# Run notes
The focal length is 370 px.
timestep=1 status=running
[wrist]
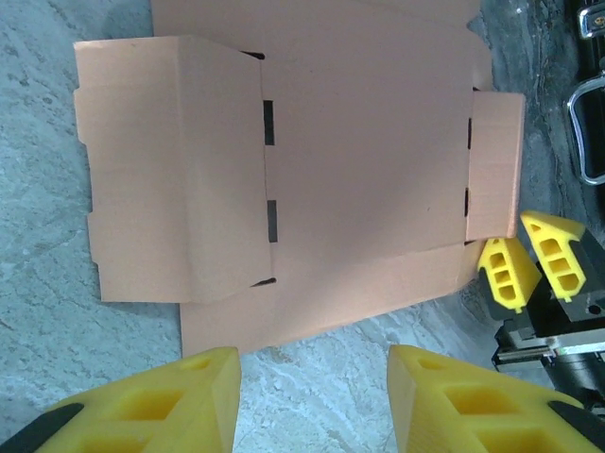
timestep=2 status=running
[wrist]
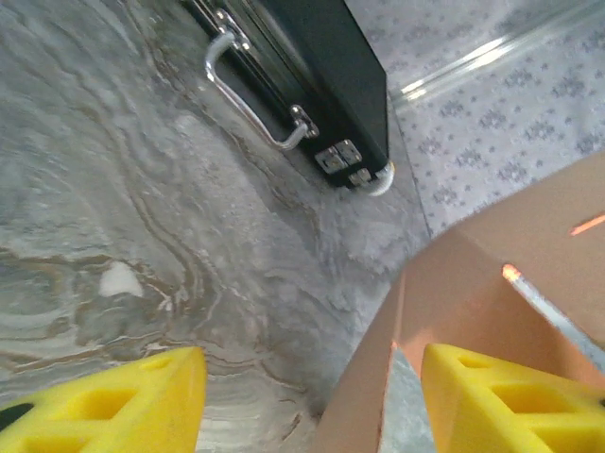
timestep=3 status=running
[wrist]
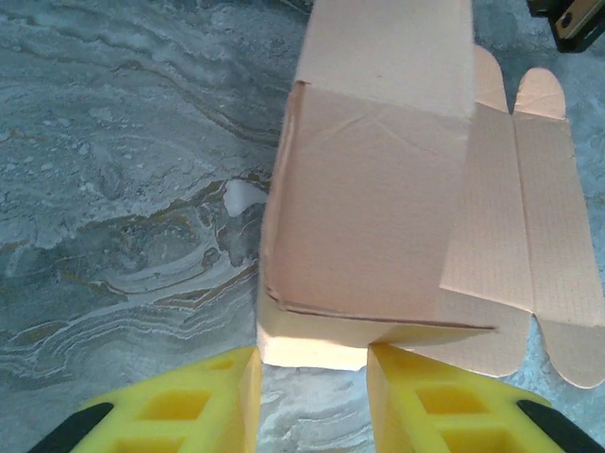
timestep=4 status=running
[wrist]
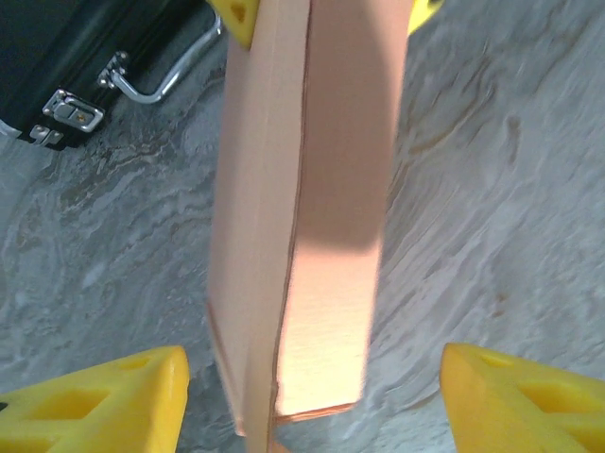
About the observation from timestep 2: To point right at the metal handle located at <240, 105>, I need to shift 0.057 m to the left and 0.032 m up.
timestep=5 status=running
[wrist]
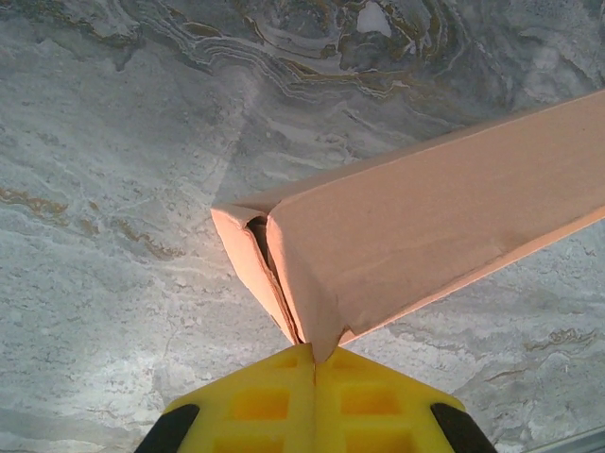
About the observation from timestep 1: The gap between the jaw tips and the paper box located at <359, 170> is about 0.127 m.
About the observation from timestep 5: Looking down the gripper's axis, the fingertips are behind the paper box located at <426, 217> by 0.022 m.
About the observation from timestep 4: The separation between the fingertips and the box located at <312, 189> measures 0.045 m.
